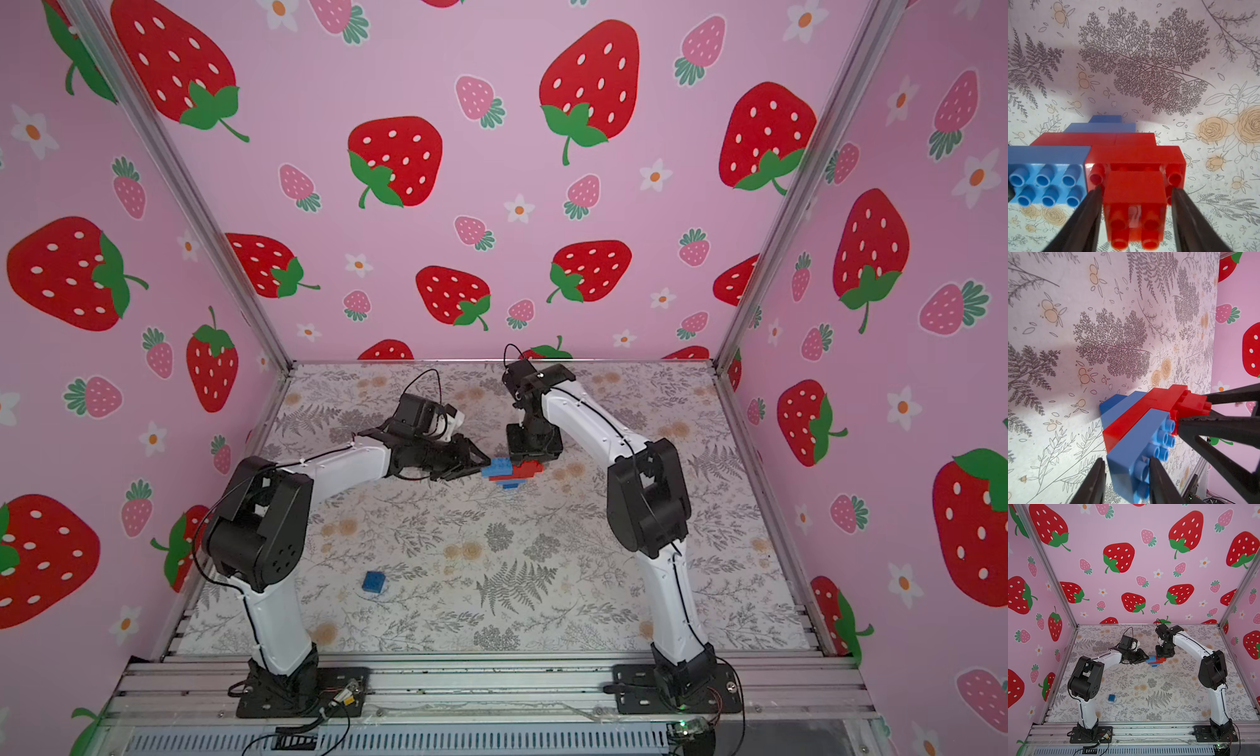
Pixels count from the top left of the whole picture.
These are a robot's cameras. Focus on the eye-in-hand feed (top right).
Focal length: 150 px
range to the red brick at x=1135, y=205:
8 cm
